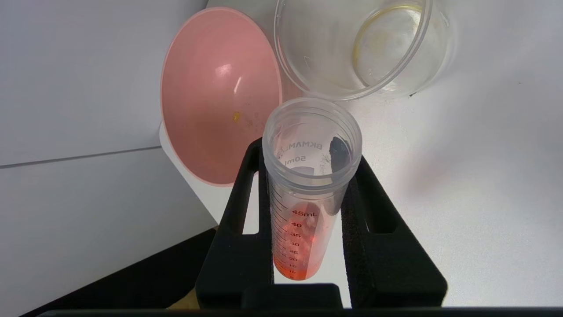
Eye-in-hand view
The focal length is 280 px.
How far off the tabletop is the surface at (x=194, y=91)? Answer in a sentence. It's 45 millimeters up.
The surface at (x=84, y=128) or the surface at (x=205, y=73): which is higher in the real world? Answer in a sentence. It's the surface at (x=84, y=128).
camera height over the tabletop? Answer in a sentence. The camera is at 245 millimeters.
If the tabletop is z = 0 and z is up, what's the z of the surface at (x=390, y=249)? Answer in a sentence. It's 174 millimeters up.
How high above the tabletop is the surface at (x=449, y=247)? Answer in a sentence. Its height is 0 millimeters.
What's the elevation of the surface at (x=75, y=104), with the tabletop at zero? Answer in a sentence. Its height is 117 millimeters.
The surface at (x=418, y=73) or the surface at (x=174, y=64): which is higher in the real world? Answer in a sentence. It's the surface at (x=174, y=64).
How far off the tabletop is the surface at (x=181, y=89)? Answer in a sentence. Its height is 58 millimeters.
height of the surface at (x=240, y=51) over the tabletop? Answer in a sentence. It's 27 millimeters up.
